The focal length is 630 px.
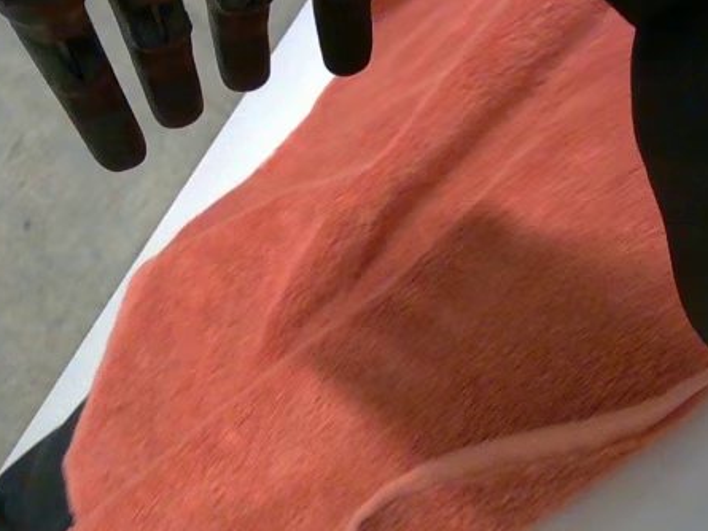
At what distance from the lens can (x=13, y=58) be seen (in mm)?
557

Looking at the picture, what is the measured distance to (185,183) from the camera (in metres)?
0.651

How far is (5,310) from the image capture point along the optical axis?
581mm

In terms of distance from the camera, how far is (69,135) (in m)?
0.589

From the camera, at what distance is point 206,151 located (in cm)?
65.9

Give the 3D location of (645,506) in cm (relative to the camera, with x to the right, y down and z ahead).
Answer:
(7.5, 6.2, 15.5)

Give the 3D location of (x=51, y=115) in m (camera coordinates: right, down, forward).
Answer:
(-0.275, -0.136, 0.579)

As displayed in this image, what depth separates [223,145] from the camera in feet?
2.096

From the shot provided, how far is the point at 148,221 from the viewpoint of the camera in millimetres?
636

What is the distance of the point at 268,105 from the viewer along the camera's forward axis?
0.613 m

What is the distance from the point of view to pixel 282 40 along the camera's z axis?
664 mm

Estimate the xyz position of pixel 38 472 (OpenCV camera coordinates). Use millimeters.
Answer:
(-194, 128, 377)
